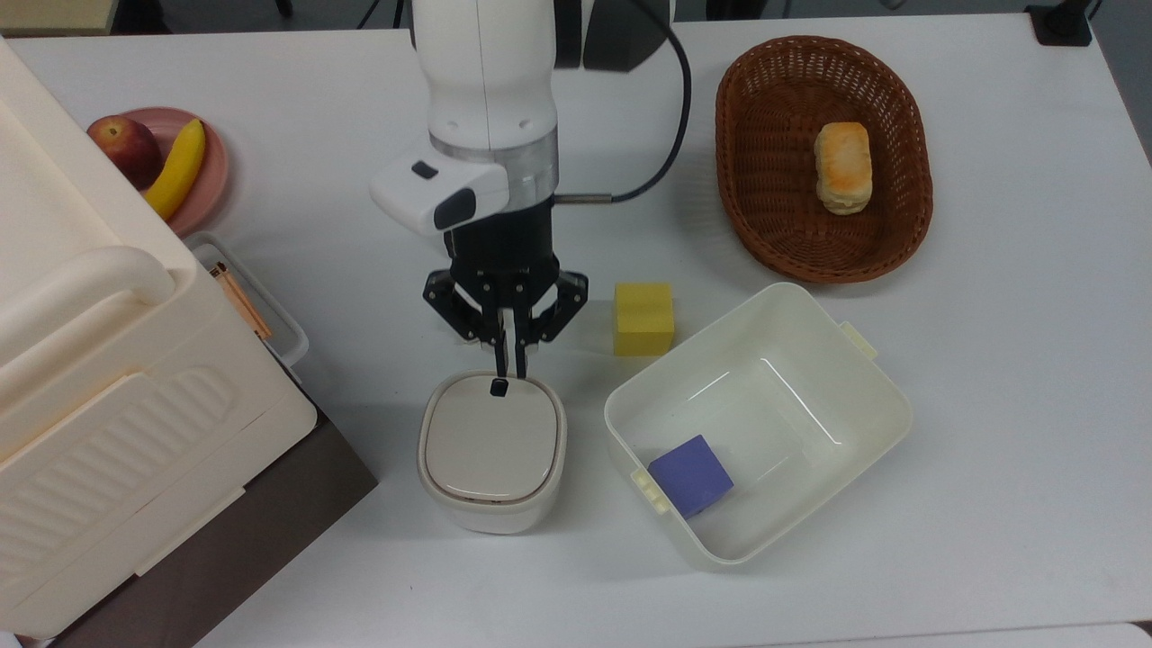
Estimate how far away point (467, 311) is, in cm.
66.1
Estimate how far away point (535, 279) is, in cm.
61.4
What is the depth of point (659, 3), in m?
0.55
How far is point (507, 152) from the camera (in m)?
0.51
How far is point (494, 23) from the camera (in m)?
0.46
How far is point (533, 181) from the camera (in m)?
0.54
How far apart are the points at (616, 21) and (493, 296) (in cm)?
21.7
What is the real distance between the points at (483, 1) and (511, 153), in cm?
9.5
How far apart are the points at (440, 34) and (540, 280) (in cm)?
20.4
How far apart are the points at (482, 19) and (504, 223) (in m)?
0.14
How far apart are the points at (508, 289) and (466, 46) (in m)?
0.20
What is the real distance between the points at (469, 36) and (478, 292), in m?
0.21
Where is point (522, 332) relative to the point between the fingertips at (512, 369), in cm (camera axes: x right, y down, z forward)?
1.1, -3.2, -4.3
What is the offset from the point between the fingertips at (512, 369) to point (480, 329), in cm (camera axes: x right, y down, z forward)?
-2.4, -3.4, -3.6
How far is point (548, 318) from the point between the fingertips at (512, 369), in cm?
6.3
